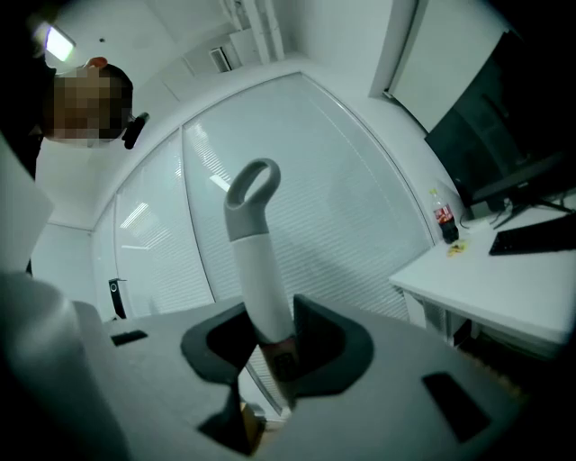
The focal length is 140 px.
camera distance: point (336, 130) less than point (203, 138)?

Yes

